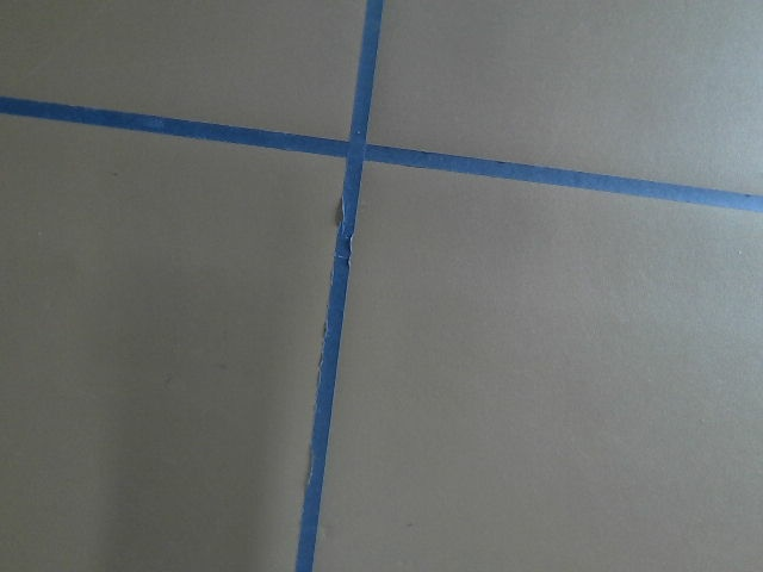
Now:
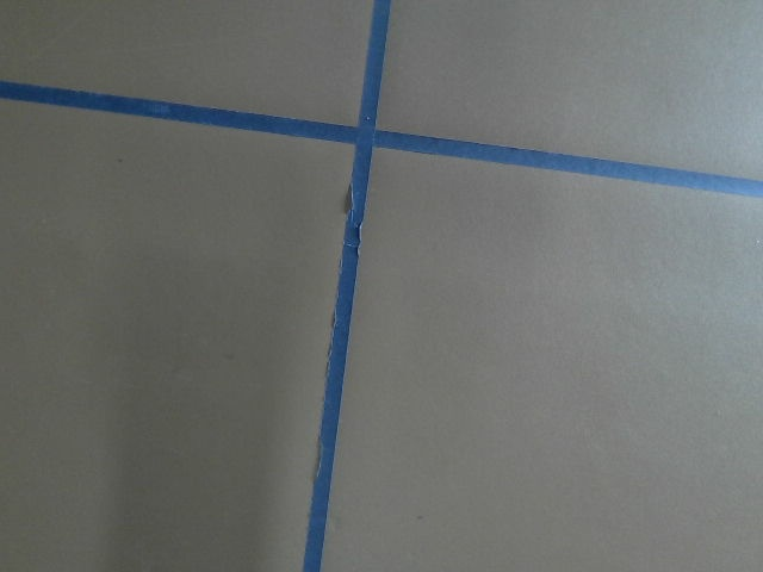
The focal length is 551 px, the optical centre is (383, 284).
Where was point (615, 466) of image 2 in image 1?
[602, 473]
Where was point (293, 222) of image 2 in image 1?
[285, 234]
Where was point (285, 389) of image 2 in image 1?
[277, 398]
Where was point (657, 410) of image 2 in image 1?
[642, 418]
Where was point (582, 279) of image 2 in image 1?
[568, 289]
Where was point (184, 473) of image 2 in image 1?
[177, 482]
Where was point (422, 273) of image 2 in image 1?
[412, 284]
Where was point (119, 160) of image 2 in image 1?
[114, 173]
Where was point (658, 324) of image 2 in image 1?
[643, 334]
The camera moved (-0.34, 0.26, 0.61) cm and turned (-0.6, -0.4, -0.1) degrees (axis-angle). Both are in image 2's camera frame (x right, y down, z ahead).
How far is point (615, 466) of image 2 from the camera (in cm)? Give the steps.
In image 1: (602, 473)
Lens distortion: small
Corrected for the turn = (602, 473) rotated by (0.6, 0.4, 0.1) degrees = (605, 467)
Shift in x = 605 - 615 = -10 px
Pixels from centre = 605 - 383 = 222 px
Depth = (focal length · move right - pixels from centre · move ahead) / shift = (551 · (-0.34) - 222 · 0.61) / (-10) = (-187.34 - 135.42) / (-10) = -322.76 / (-10) = 32.3 cm
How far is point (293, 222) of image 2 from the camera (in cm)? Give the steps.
In image 1: (285, 234)
Lens distortion: small
Corrected for the turn = (285, 234) rotated by (0.6, 0.4, 0.1) degrees = (289, 228)
Shift in y = 228 - 222 = 6 px, too small to triangulate
Depth ≈ 30.9 cm
